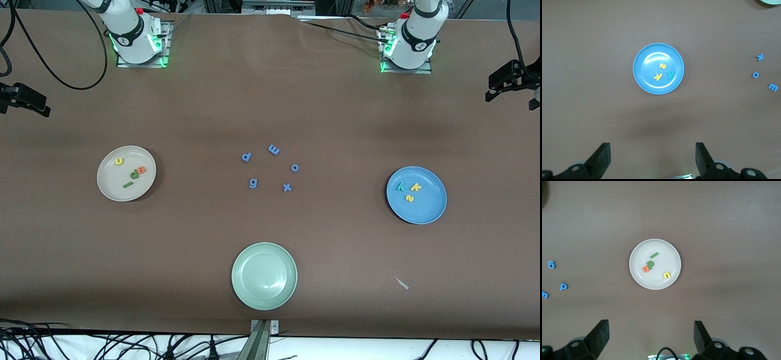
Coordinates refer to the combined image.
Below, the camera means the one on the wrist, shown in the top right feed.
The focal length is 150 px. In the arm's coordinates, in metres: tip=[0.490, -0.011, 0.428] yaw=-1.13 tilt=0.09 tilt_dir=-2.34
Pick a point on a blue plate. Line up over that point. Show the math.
Blue plate: pixel (643, 80)
Going straight down, the gripper lands at: (656, 88)
Offset right in the image ≈ -0.051 m
Offset up in the image ≈ 0.033 m
Image right, in the arm's axes = (cos(yaw), sin(yaw)) = (cos(-1.13), sin(-1.13)) = (0.427, -0.904)
Image up, in the arm's axes = (-sin(yaw), cos(yaw)) = (0.904, 0.427)
Move = offset right × image right + offset up × image up = -0.051 × (0.427, -0.904) + 0.033 × (0.904, 0.427) = (0.008, 0.060) m
Goal = tip + move = (0.490, -0.011) + (0.008, 0.060) = (0.498, 0.049) m
Length of the move = √(0.008² + 0.060²) = 0.061 m
Lined up before the move (within 0.02 m)? 0.061 ≥ 0.02, so no
